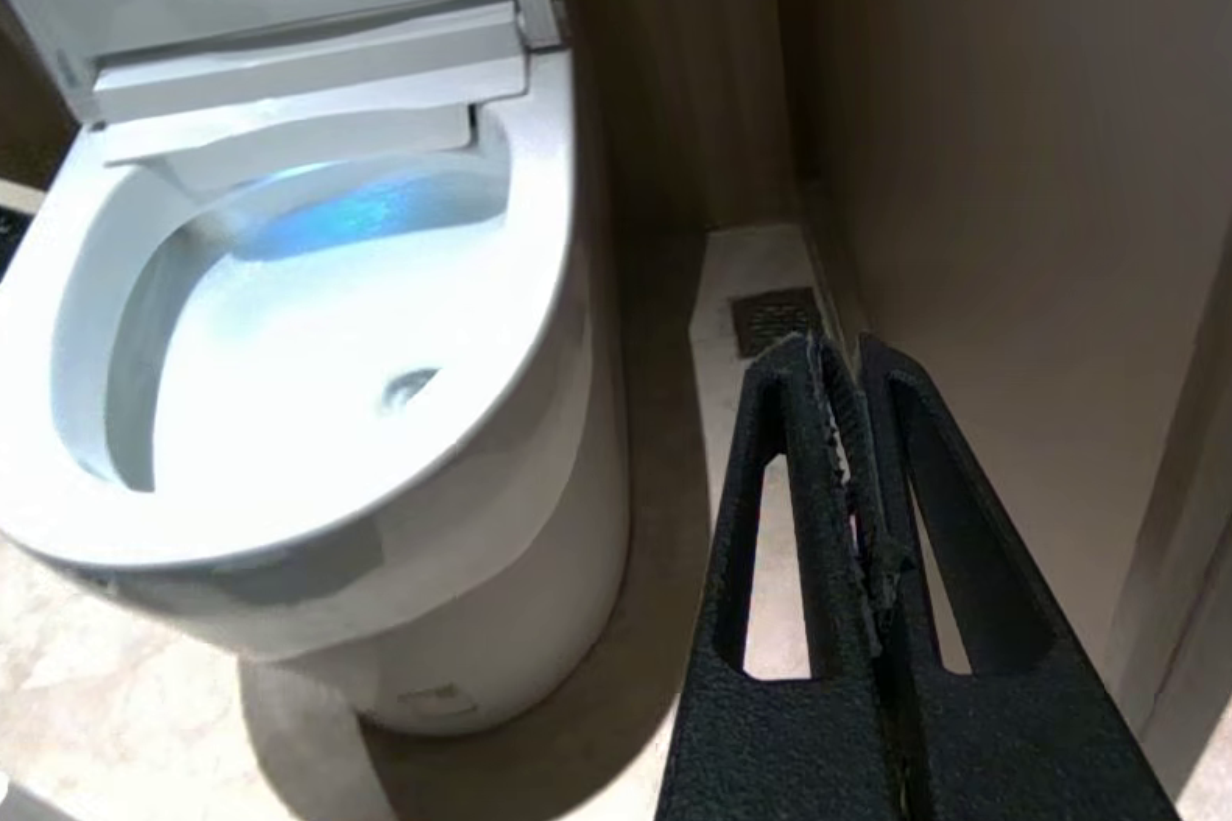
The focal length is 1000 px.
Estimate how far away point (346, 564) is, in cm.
51.6
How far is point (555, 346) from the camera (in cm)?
59.2
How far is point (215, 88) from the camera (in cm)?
74.1
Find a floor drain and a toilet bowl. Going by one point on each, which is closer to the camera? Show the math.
Floor drain: pixel (759, 310), depth ≈ 118.7 cm
Toilet bowl: pixel (295, 412), depth ≈ 81.1 cm
Depths: 81.1 < 118.7
Closer: toilet bowl
